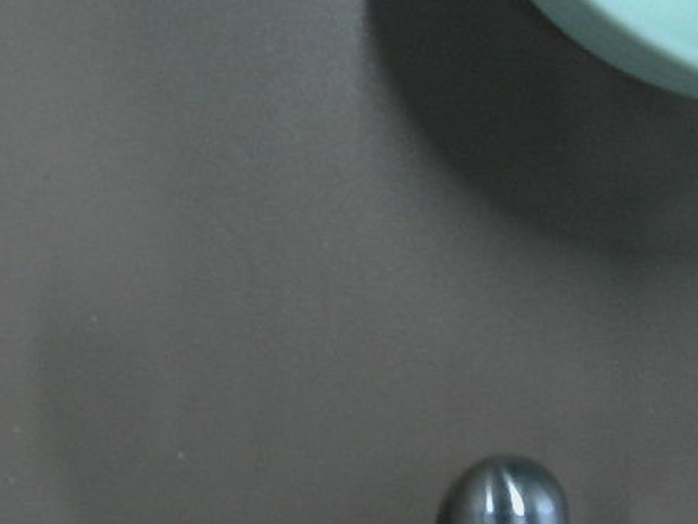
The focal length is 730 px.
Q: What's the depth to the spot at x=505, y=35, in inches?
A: 6.6 inches.
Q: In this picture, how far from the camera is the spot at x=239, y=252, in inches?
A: 6.6 inches.
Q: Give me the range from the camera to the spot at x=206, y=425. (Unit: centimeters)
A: 16.6 centimeters.
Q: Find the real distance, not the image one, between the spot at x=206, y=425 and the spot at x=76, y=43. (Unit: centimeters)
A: 9.1 centimeters.
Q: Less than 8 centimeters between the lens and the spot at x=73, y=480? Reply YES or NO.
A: NO.
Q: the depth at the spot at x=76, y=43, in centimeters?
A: 16.8 centimeters.
